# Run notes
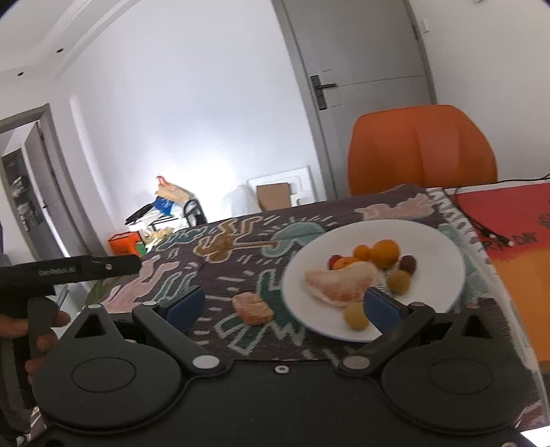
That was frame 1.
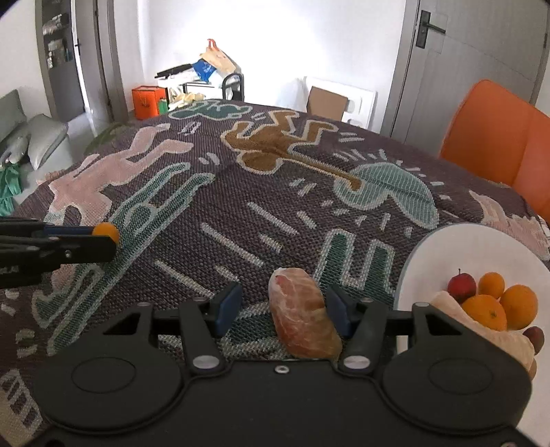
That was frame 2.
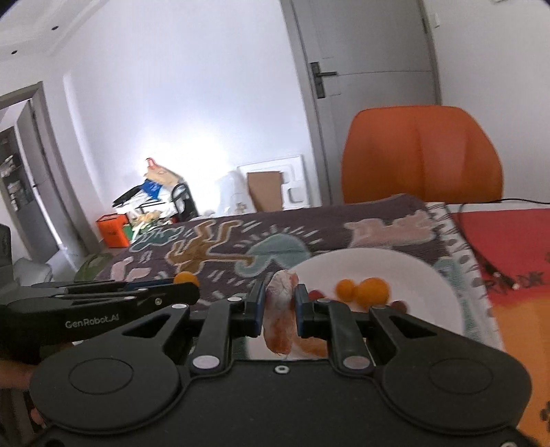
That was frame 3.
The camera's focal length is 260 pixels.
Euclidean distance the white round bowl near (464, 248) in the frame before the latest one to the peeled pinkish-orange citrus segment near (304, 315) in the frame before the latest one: 0.14m
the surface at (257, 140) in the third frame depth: 1.67m
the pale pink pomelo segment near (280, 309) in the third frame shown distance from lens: 0.12m
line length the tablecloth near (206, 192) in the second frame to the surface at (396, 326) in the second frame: 0.20m
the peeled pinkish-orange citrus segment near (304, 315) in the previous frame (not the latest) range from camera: 0.14m
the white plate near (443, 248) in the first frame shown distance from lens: 0.26m
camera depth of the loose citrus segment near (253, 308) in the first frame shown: 0.29m
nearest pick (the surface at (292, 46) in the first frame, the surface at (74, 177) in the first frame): the surface at (292, 46) in the first frame
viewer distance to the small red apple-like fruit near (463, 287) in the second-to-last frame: 0.15m
